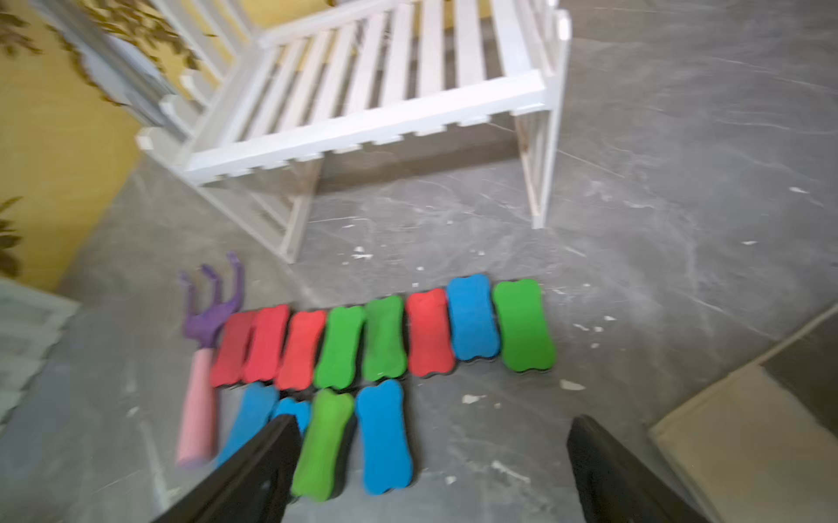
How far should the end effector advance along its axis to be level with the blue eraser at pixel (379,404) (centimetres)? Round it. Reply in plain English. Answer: Something like 10 cm.
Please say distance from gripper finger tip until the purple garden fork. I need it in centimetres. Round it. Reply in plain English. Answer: Close to 35 cm.
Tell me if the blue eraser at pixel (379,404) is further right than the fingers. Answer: No.
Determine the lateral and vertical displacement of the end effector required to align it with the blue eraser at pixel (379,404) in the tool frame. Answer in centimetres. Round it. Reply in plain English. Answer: It's 4 cm to the left and 11 cm down.
